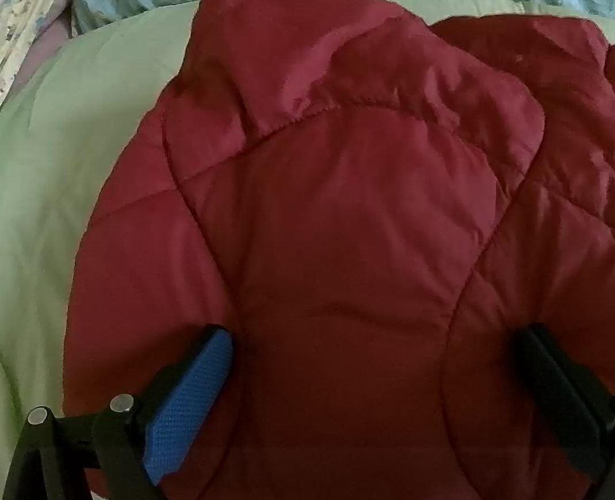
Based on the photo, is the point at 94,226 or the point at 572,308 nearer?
the point at 572,308

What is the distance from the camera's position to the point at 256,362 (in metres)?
0.108

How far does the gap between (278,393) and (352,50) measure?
14.4 centimetres

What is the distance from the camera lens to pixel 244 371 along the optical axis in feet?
0.354

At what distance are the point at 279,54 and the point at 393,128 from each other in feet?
0.232

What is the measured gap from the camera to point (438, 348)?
94mm

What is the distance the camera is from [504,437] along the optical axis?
3.13 inches

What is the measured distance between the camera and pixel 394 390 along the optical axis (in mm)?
92

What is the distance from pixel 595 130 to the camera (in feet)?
0.343

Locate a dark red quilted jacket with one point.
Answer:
(369, 238)

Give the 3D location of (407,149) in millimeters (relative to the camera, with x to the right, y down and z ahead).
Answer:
(33, -34, 112)

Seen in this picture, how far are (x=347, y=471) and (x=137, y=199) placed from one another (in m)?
0.122

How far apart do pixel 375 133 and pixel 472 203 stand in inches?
1.63

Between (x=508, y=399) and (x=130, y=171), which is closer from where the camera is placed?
(x=508, y=399)

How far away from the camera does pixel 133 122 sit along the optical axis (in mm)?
309

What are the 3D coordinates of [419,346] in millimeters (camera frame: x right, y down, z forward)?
(31, 28, 95)

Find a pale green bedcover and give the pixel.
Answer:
(12, 238)

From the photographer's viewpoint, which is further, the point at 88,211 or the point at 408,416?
the point at 88,211

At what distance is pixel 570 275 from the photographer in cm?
9.0
